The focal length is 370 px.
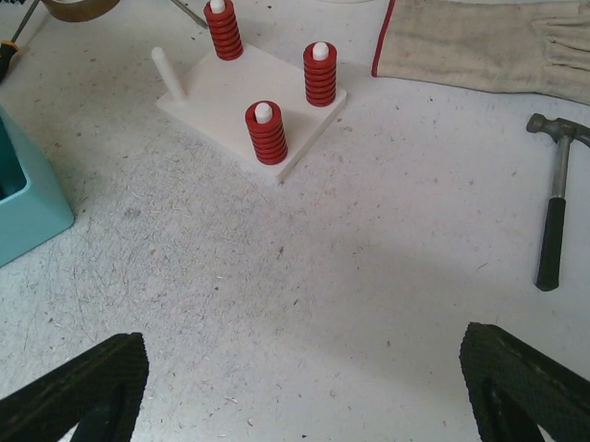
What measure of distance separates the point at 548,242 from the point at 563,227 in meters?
0.03

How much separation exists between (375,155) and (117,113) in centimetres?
27.3

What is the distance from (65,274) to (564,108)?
49.0cm

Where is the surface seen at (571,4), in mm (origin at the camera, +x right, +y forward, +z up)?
(295, 394, 231)

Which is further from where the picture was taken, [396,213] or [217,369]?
[396,213]

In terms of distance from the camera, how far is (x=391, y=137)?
1.183 feet

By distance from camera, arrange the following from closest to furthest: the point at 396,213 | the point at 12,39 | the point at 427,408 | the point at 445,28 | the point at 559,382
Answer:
the point at 559,382 < the point at 427,408 < the point at 396,213 < the point at 445,28 < the point at 12,39

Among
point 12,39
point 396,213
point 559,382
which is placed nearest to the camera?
point 559,382

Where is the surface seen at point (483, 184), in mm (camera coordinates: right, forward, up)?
(169, 335, 33)

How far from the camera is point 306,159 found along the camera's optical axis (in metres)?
0.35

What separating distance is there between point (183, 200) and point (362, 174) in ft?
0.55

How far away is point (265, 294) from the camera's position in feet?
1.00

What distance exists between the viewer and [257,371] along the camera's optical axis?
28.0cm

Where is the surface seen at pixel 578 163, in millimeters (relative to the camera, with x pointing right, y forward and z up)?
(258, 337, 53)

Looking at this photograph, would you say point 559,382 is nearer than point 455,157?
Yes

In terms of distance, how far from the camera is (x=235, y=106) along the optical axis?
1.218 ft

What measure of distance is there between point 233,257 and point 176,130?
15.4 cm

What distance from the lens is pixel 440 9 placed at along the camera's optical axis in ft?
1.37

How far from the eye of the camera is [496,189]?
0.33 m

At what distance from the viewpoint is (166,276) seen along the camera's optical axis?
12.37 inches

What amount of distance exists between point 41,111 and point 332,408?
417mm

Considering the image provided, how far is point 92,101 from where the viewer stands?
0.40 metres

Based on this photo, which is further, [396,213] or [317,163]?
[317,163]
